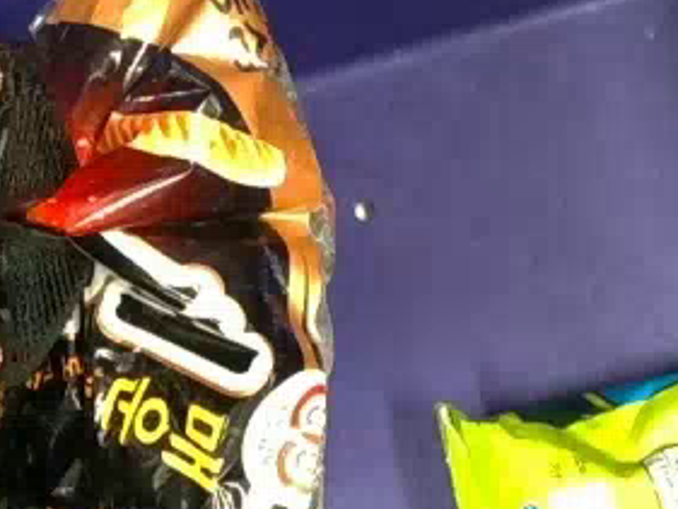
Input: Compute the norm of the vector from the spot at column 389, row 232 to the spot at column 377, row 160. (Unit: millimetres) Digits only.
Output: 21
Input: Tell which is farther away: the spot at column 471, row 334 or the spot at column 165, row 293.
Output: spot at column 471, row 334
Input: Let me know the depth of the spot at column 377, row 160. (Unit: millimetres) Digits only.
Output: 266
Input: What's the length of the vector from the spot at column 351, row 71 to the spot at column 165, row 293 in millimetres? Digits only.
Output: 130
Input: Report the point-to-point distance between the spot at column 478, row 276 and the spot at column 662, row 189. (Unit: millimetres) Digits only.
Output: 55
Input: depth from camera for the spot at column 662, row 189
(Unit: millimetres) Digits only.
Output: 252
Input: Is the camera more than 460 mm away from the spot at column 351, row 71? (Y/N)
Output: N
